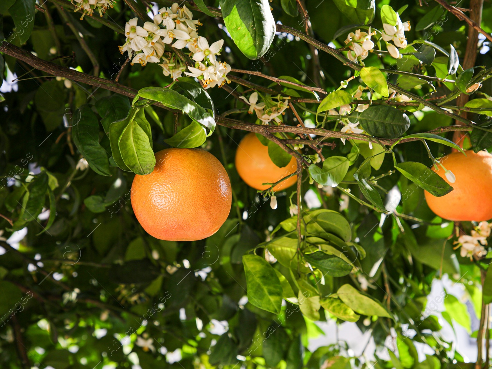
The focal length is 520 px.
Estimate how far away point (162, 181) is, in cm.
60.0
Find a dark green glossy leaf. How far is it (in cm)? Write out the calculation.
Position in the image: (90, 140)
Endpoints: (79, 108), (102, 175)
Size in pixels = √((102 − 79)² + (175 − 108)²) = 71 px
Real size ≈ 8.7 cm
Distance from the camera = focal length × real size / size in pixels = 520 × 8.7 / 71 = 63.7 cm
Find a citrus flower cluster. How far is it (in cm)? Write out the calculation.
Position in the image: (267, 107)
Endpoints: (240, 98), (284, 110)
Size in pixels = √((284 − 240)² + (110 − 98)²) = 46 px
Real size ≈ 6.0 cm
Distance from the camera = focal length × real size / size in pixels = 520 × 6.0 / 46 = 67.8 cm
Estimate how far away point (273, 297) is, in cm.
65.0
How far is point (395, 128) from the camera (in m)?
0.560
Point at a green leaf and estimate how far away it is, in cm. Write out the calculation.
Position in the image: (179, 104)
Endpoints: (141, 88), (214, 121)
Size in pixels = √((214 − 141)² + (121 − 88)²) = 80 px
Real size ≈ 7.4 cm
Distance from the camera = focal length × real size / size in pixels = 520 × 7.4 / 80 = 48.1 cm
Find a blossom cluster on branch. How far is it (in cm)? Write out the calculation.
Position in the image: (179, 38)
Endpoints: (126, 24), (229, 70)
Size in pixels = √((229 − 126)² + (70 − 24)²) = 113 px
Real size ≈ 12.9 cm
Distance from the camera = focal length × real size / size in pixels = 520 × 12.9 / 113 = 59.4 cm
